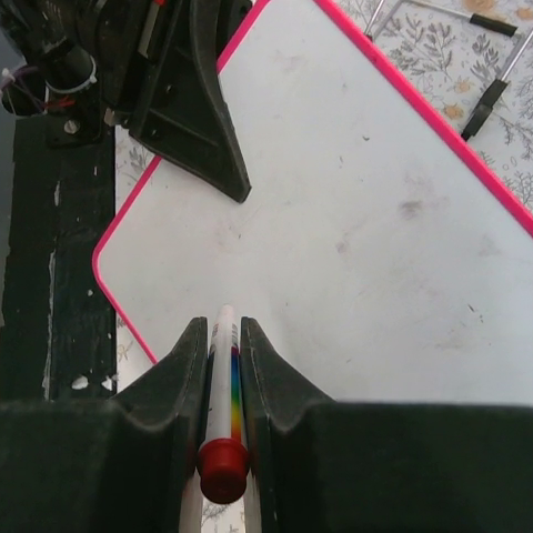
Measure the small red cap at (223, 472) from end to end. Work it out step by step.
Physical size ≈ 1.1 cm
Edge pixels: (223, 439), (223, 503)
Size in pixels = 503 - 439 = 64 px
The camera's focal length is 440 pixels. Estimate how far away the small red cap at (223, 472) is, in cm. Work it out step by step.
Distance from the camera = focal length · physical size / size in pixels = 440 · 1.1 / 64 = 7.6 cm
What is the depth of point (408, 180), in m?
0.216
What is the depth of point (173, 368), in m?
0.100
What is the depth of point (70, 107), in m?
0.533
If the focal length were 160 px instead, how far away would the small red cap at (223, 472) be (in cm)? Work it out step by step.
Distance from the camera = focal length · physical size / size in pixels = 160 · 1.1 / 64 = 2.8 cm
